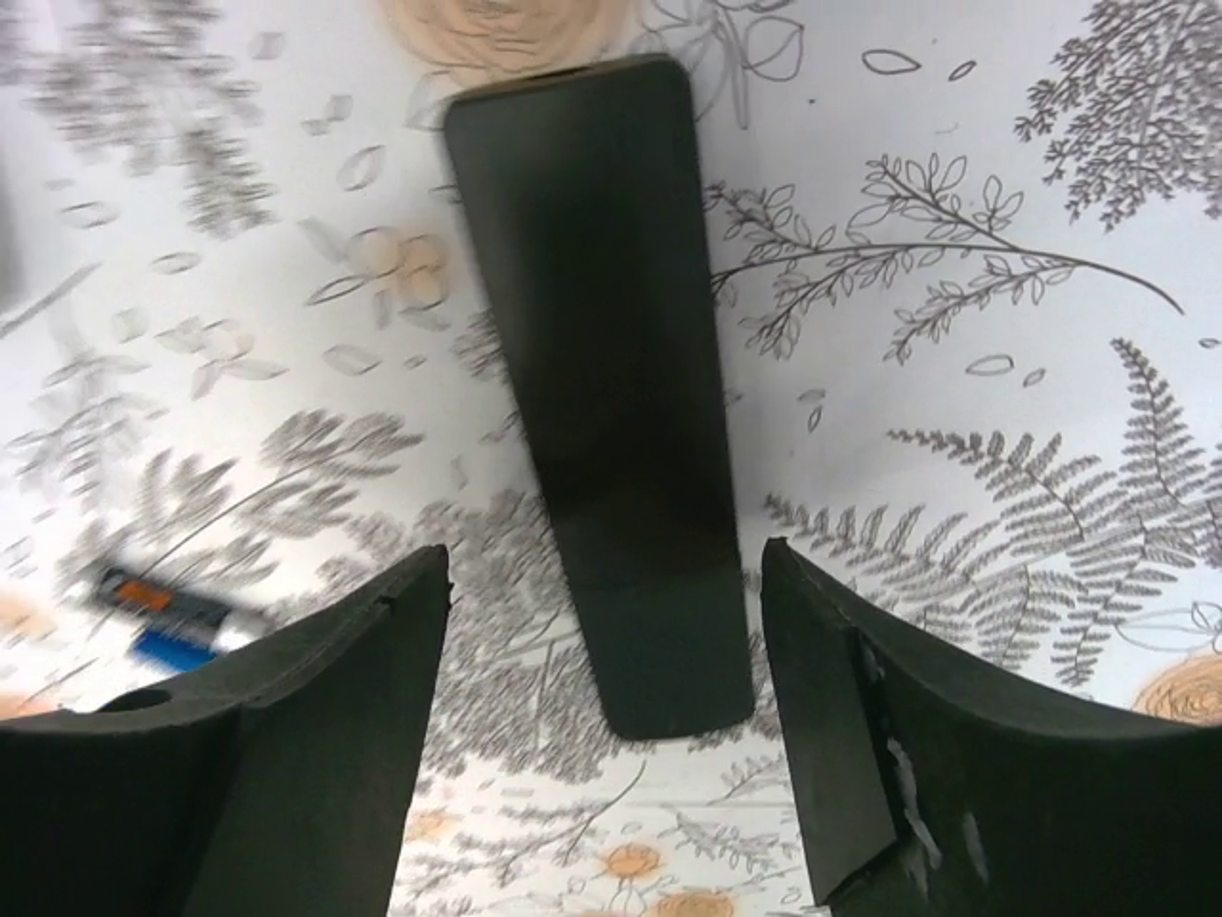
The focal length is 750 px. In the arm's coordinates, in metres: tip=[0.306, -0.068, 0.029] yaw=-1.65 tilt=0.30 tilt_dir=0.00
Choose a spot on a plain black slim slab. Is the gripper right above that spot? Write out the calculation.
Plain black slim slab: at (611, 421)
Where the gripper would land: (606, 538)
Offset right in the image ≈ 0.001 m
Offset up in the image ≈ 0.028 m
Image right, in the arm's axes = (cos(yaw), sin(yaw)) = (cos(-1.65), sin(-1.65)) = (-0.079, -0.997)
Image up, in the arm's axes = (-sin(yaw), cos(yaw)) = (0.997, -0.079)
Move = offset right · image right + offset up · image up = 0.001 · (-0.079, -0.997) + 0.028 · (0.997, -0.079) = (0.028, -0.003) m
Goal = tip + move = (0.306, -0.068) + (0.028, -0.003) = (0.334, -0.071) m
Distance to move = √(0.028² + (-0.003)²) = 0.028 m
Lined up (within 0.02 m)? 0.028 ≥ 0.02, so no
